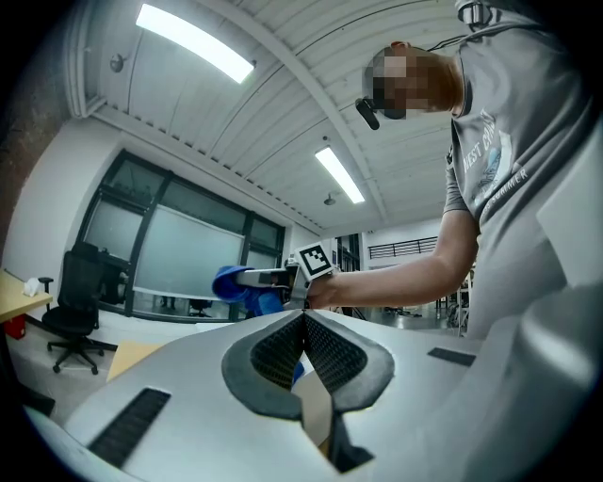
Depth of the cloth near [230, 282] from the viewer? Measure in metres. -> approx. 0.24 meters
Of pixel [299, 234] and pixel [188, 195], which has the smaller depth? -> pixel [188, 195]
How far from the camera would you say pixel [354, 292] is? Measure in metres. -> approx. 0.25 meters
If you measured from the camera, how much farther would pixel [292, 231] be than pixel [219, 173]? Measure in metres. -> approx. 1.33 meters
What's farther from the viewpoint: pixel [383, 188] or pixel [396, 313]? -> pixel [396, 313]
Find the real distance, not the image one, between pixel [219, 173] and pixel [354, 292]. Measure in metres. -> approx. 2.65 meters
